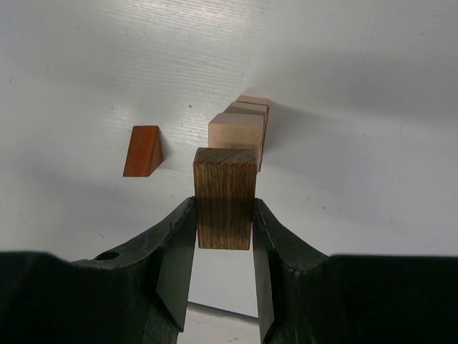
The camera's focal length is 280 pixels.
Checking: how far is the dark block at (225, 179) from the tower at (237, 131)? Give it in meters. About 0.033 m, straight-line.
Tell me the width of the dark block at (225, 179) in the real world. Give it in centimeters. 2.9 cm, roughly.
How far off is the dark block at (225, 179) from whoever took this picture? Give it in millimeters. It's roughly 138 mm from the lens.
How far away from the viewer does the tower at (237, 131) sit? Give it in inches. Somewhere near 6.2 in.
